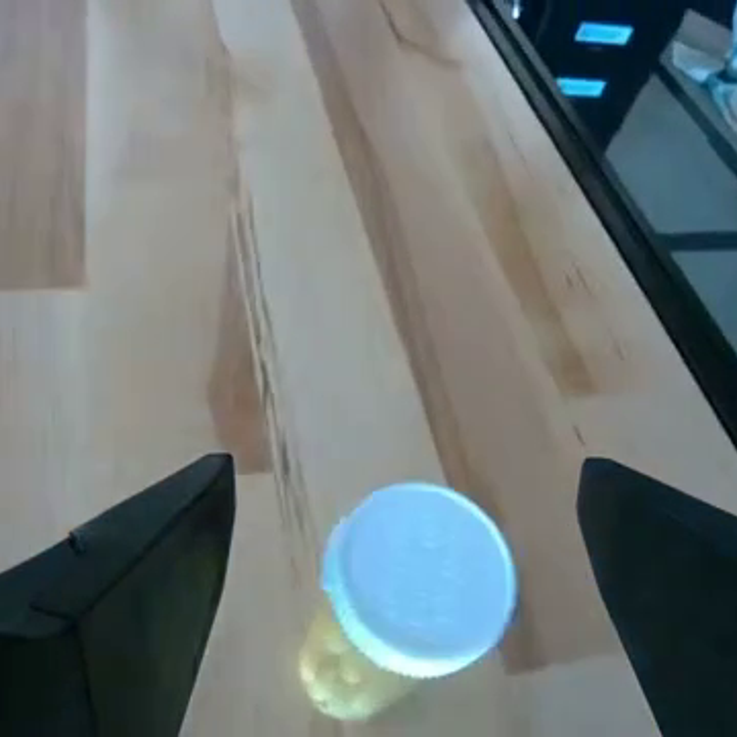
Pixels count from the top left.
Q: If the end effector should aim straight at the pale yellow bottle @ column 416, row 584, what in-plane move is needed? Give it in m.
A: 0.002 m left, 0.005 m down
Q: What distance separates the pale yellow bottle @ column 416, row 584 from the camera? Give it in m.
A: Around 0.094 m
